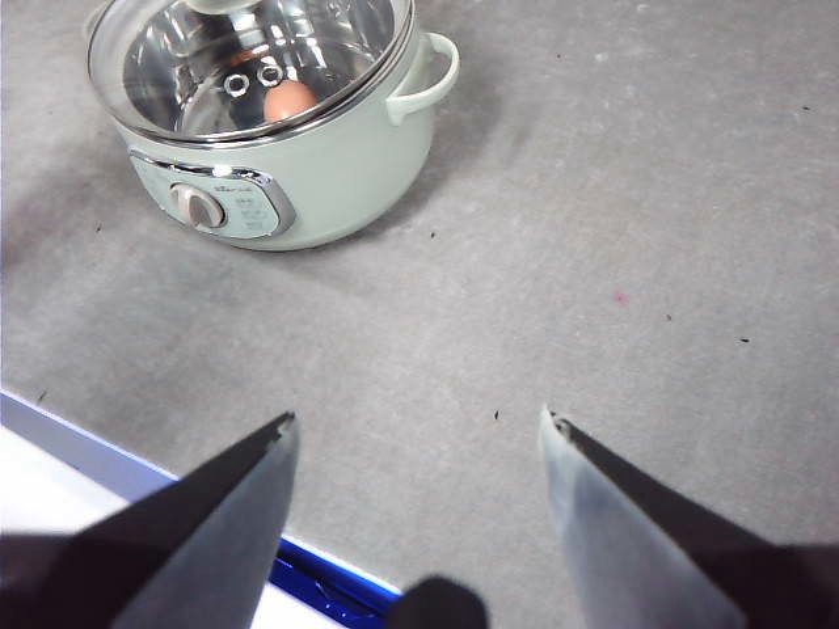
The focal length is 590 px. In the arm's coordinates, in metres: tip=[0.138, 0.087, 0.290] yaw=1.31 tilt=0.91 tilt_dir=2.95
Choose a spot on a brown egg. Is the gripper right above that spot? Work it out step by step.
Brown egg: pixel (286, 98)
Going straight down, the gripper lands at: (463, 594)
Gap right in the image ≈ -0.136 m
Gap up in the image ≈ 0.359 m
Image right, in the arm's axes = (cos(yaw), sin(yaw)) = (cos(1.31), sin(1.31)) = (0.258, 0.966)
Image up, in the arm's axes = (-sin(yaw), cos(yaw)) = (-0.966, 0.258)
Move = gap right × image right + gap up × image up = -0.136 × (0.258, 0.966) + 0.359 × (-0.966, 0.258) = (-0.382, -0.039) m
Target = tip + move = (0.138, 0.087) + (-0.382, -0.039) = (-0.244, 0.048) m
Length of the move = √((-0.382)² + (-0.039)²) = 0.384 m
Lined up (within 0.02 m)? 0.384 ≥ 0.02, so no
